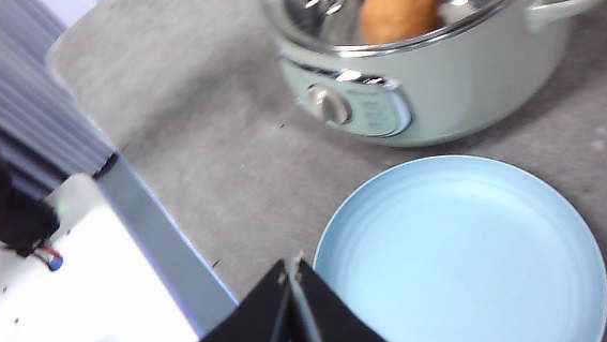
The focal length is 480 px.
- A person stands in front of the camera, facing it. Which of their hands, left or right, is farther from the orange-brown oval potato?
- right
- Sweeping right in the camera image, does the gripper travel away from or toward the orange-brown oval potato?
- toward
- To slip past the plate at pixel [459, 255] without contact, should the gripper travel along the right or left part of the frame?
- left
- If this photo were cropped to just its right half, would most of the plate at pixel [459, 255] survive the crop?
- yes
